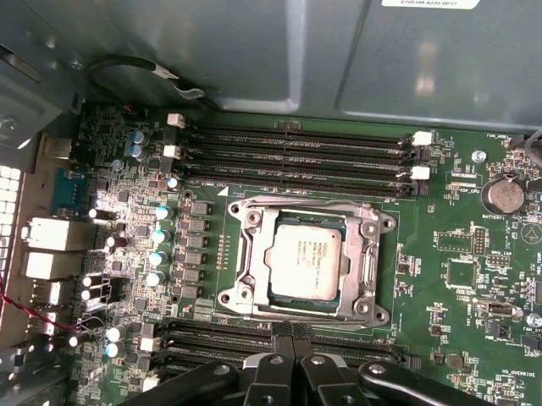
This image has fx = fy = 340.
The camera is separated from the cpu at x=306, y=261 by 7.8 in.
Measured from the camera, the point at x=8, y=121 is 6.1 in away.
Of the pair the point at x=43, y=40 and the point at x=480, y=265, the one farther out is the point at x=480, y=265.
The point at x=228, y=68 appears at a camera distance of 6.8 in.
Between the point at x=49, y=359 and the point at x=451, y=17, the lens is nearest to the point at x=451, y=17.
